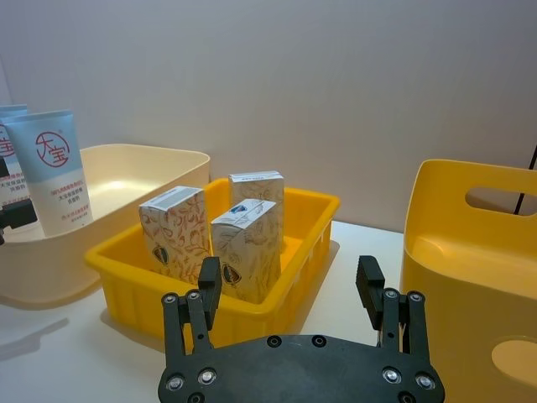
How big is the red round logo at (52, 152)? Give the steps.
True span: about 3.7 cm
Opposite edges: (52, 132), (52, 166)
Apparent span = 166 - 132 = 34 px
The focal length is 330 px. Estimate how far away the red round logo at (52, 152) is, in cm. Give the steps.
Distance from the camera = focal length * true span / apparent span = 330 * 3.7 / 34 = 35.9 cm
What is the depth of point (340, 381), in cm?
10.6
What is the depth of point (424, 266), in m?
0.199
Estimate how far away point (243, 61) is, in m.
0.495
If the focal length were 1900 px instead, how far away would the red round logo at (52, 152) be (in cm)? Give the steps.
Distance from the camera = focal length * true span / apparent span = 1900 * 3.7 / 34 = 206.8 cm
